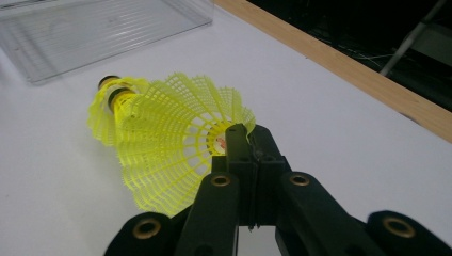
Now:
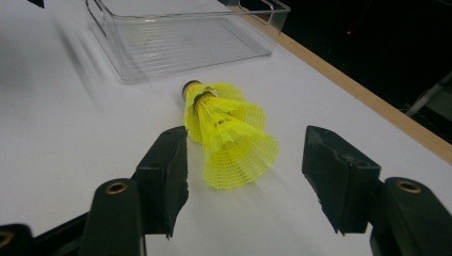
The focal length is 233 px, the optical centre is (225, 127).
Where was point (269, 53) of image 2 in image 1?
[209, 21]
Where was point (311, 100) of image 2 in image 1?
[256, 68]
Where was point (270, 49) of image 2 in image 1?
[210, 16]
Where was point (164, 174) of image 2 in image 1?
on the gripper
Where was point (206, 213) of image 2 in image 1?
[117, 221]
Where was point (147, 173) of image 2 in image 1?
on the gripper
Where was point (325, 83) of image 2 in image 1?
[274, 46]
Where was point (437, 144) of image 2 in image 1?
[399, 94]
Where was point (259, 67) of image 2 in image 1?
[198, 39]
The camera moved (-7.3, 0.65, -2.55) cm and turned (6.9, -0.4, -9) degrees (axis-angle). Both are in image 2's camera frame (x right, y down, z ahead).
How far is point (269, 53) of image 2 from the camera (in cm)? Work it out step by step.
In image 1: (209, 21)
Lens distortion: small
With the camera's turn undone = (209, 21) rotated by (-6.9, 0.4, 9) degrees = (225, 52)
Shift in x = 225 - 269 = -44 px
Pixels from centre = 225 - 225 = 0 px
Depth = (focal length * move right - pixels from centre * move ahead) / shift = (233 * (-7.3) - 0 * (-2.55)) / (-44) = (-1700.9 - 0) / (-44) = -1700.9 / (-44) = 38.7 cm
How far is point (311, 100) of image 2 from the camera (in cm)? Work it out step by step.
In image 1: (256, 68)
Lens distortion: small
With the camera's turn undone = (256, 68) rotated by (-6.9, 0.4, 9) degrees = (263, 102)
Shift in x = 263 - 311 = -48 px
Pixels from centre = 263 - 225 = 38 px
Depth = (focal length * move right - pixels from centre * move ahead) / shift = (233 * (-7.3) - 38 * (-2.55)) / (-48) = (-1700.9 - (-96.9)) / (-48) = -1604 / (-48) = 33.4 cm
